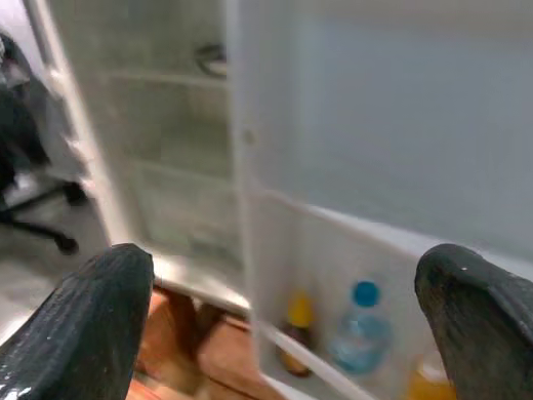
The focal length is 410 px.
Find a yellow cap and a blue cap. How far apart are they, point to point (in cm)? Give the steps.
Yellow cap: pixel (301, 315), depth ~ 55.9 cm
Blue cap: pixel (367, 292), depth ~ 46.6 cm
Offset in the image plane ~ 7.8 cm
Depth offset = 55.9 - 46.6 = 9.3 cm
Straight-line distance = sqrt(offset in the image plane**2 + depth offset**2) = sqrt(7.8**2 + 9.3**2) = 12.1 cm
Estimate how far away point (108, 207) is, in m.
0.857
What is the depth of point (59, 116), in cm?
74.0
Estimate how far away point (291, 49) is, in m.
0.376
